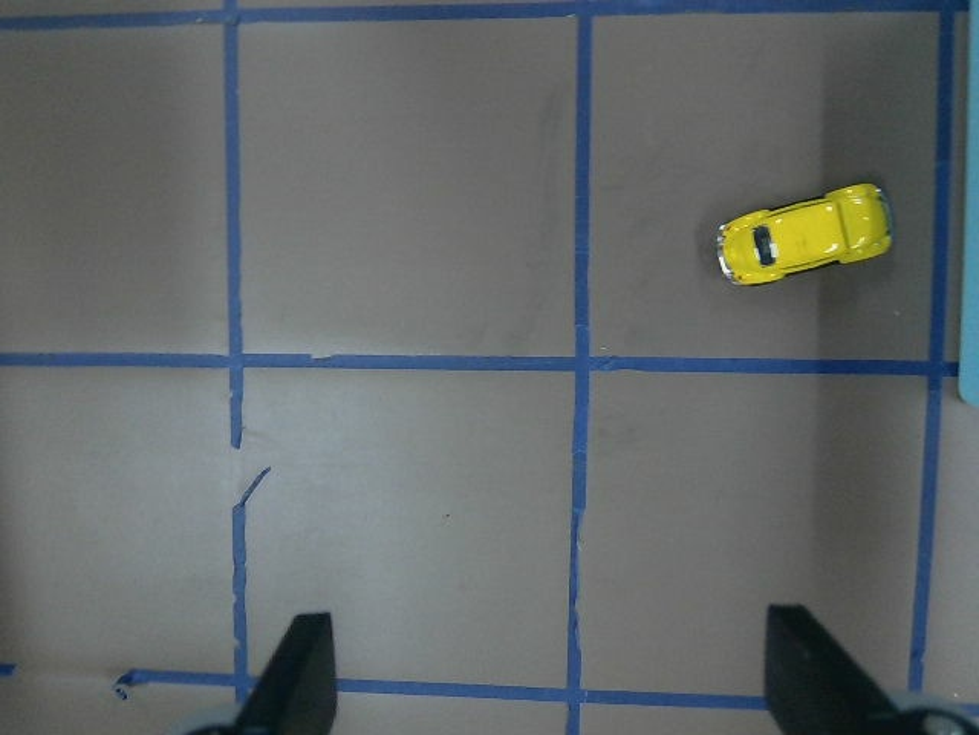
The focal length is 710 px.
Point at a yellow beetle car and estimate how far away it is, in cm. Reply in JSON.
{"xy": [767, 245], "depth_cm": 45.3}
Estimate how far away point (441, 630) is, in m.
0.518
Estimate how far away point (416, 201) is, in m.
0.494
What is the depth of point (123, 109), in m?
0.501
